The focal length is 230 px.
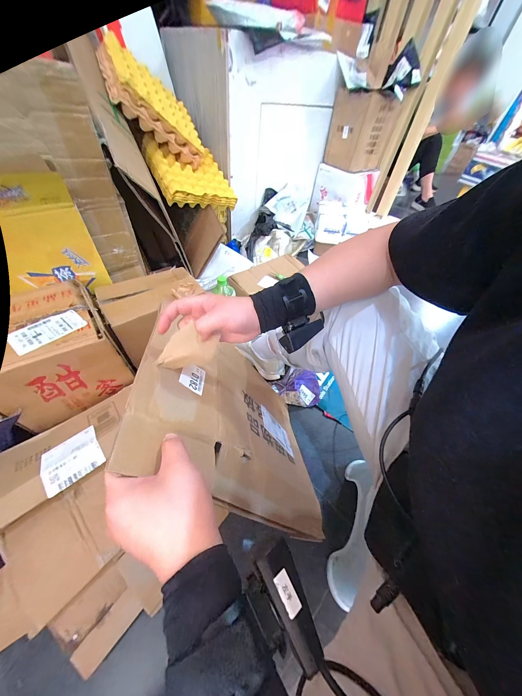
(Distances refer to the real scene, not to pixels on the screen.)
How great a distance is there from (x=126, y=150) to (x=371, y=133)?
3.427 feet

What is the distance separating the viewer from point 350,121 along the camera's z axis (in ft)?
3.260

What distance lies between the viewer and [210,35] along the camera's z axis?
0.885 meters

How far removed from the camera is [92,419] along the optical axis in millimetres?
563

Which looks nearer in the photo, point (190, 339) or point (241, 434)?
point (190, 339)

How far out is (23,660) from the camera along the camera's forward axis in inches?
15.86

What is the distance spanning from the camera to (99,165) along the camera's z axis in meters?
0.607

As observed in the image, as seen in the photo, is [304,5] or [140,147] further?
[304,5]

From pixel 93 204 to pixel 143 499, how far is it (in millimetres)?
773

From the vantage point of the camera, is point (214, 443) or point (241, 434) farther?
point (241, 434)

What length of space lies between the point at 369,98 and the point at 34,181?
4.075ft

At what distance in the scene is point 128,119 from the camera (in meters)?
0.775

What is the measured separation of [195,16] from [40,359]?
1930mm

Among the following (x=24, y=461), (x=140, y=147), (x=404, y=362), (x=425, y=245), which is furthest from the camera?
(x=140, y=147)

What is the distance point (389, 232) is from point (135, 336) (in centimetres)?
63.3

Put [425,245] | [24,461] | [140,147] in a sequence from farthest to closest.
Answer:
1. [140,147]
2. [24,461]
3. [425,245]

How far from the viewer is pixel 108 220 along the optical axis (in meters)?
0.667

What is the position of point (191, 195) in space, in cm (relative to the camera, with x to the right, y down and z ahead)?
(-27.3, -59.8, 88.9)

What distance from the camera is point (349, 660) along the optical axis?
223 mm

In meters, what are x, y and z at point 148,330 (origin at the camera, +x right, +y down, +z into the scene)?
(-0.325, -0.050, 0.656)

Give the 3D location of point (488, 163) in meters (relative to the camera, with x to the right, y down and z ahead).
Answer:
(1.690, -1.366, 1.683)

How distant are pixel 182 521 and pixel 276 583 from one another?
81 millimetres

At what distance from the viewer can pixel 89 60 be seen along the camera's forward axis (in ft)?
2.465
